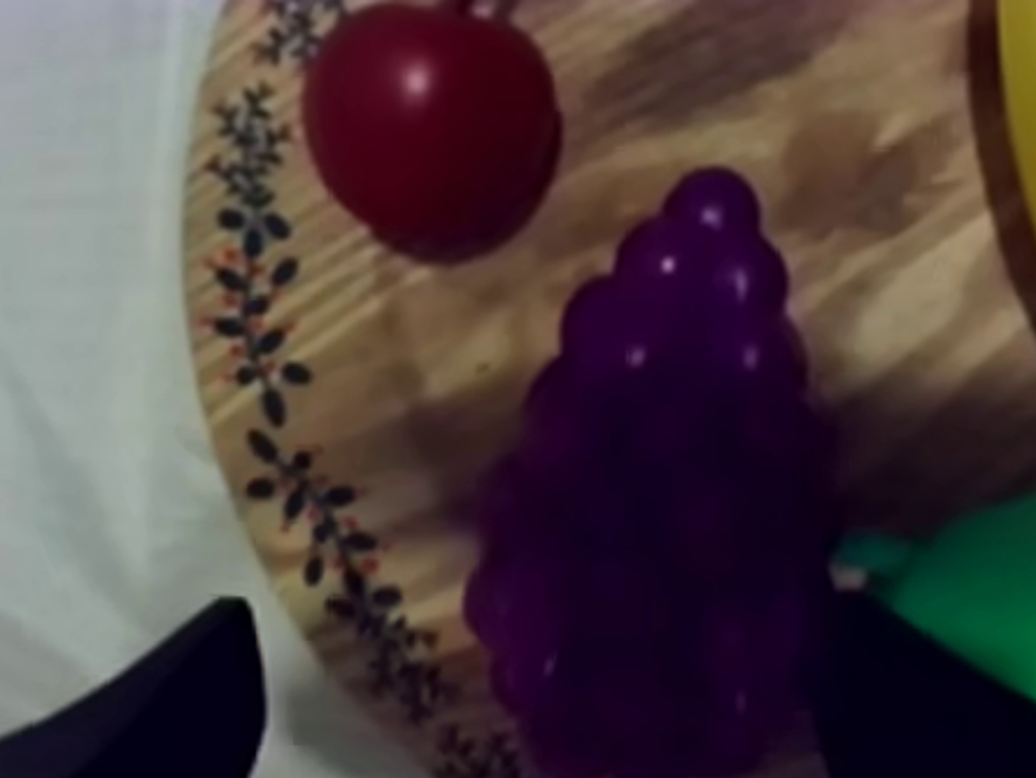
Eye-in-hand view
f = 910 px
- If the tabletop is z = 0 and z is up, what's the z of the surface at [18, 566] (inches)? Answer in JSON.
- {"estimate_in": 0.0}
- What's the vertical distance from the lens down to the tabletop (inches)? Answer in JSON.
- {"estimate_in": 7.8}
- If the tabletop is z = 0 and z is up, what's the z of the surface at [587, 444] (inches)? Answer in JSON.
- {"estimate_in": 2.0}
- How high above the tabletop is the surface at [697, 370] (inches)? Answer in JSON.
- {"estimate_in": 1.8}
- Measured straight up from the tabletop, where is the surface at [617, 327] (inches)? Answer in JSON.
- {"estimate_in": 1.7}
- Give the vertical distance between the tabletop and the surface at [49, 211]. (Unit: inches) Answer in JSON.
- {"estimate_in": 0.0}
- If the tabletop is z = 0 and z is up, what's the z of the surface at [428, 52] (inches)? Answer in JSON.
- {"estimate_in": 1.9}
